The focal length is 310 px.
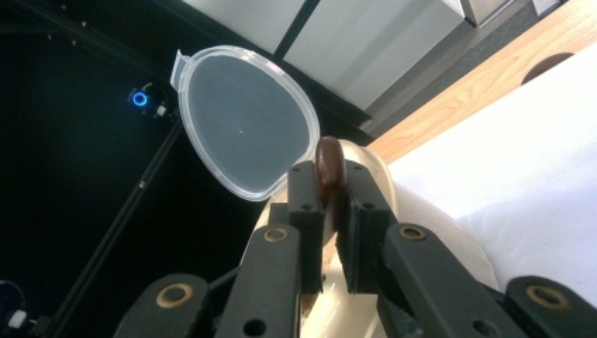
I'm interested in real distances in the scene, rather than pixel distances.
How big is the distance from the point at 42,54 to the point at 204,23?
0.70 m

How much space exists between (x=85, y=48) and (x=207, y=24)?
1.854 feet

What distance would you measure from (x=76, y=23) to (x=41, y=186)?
0.72 meters

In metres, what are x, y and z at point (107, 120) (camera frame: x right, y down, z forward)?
(-0.779, -0.197, 1.245)

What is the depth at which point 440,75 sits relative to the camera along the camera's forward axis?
1.67 metres

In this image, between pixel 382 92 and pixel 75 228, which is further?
pixel 382 92

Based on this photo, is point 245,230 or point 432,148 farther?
point 245,230

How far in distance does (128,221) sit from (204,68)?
1085mm

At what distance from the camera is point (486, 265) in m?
0.21

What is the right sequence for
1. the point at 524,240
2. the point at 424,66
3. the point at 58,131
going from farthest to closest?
the point at 424,66, the point at 58,131, the point at 524,240

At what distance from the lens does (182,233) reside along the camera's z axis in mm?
1227

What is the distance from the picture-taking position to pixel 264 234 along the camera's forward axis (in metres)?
0.07

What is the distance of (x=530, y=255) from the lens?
0.718ft

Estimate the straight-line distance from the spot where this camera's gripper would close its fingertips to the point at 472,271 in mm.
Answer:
149

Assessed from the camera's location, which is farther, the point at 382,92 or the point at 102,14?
the point at 382,92

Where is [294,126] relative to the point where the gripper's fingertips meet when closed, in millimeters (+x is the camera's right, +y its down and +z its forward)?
(-11, -38, 112)

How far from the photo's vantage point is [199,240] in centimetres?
125.5

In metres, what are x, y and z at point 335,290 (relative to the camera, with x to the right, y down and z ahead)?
(0.019, 0.061, 0.152)

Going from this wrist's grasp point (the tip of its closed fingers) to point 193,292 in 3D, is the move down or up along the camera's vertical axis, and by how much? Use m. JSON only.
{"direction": "down", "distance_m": 0.017}

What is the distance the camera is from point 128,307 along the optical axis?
3.389 ft

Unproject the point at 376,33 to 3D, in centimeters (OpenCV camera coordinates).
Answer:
(43.5, -74.9, 168.6)

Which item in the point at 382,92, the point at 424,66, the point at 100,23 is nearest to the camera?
the point at 100,23

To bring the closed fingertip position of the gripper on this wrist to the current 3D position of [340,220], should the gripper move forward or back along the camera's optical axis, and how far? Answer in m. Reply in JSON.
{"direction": "back", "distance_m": 0.020}

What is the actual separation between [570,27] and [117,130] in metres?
1.39

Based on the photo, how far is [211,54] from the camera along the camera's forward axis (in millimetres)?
230

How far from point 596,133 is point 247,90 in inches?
10.01

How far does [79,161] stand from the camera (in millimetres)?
1127
